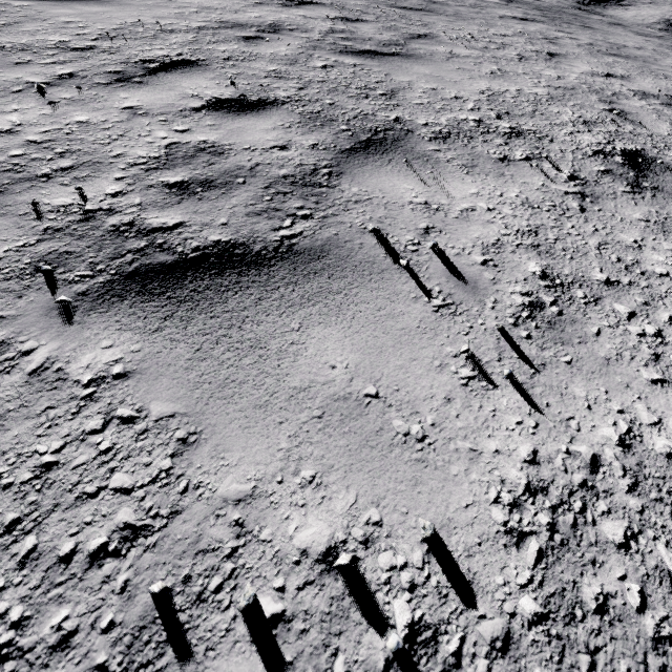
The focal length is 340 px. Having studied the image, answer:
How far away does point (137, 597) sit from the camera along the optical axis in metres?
0.81

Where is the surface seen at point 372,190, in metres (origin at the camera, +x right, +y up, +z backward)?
(0.22, 0.90, -2.09)

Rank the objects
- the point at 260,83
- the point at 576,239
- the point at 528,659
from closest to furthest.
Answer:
1. the point at 528,659
2. the point at 576,239
3. the point at 260,83

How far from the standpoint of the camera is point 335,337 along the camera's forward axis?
1341 millimetres

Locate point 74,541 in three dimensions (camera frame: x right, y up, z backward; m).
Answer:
(-0.68, -0.53, -0.87)

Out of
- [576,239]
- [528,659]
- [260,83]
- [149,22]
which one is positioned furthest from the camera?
[149,22]

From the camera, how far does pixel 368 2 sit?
21.1 ft

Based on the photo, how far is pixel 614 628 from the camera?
2.79 ft

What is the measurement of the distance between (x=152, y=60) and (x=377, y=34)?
3391 mm

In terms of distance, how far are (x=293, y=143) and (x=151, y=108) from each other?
3.67 feet

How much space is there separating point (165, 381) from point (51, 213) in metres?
1.24

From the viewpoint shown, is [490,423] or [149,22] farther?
[149,22]

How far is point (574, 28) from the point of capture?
8.32 m

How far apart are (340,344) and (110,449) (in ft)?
2.70

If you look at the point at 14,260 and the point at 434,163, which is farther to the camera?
the point at 434,163

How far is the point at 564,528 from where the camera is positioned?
0.98 metres

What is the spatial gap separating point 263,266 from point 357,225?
1.98 ft

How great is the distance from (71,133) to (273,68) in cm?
206

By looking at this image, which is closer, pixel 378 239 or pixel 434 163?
pixel 378 239

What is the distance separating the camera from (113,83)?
2.74m

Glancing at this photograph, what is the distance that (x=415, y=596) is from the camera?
857mm

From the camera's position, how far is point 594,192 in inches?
92.0

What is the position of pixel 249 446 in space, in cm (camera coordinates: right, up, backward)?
(-27, -35, -105)
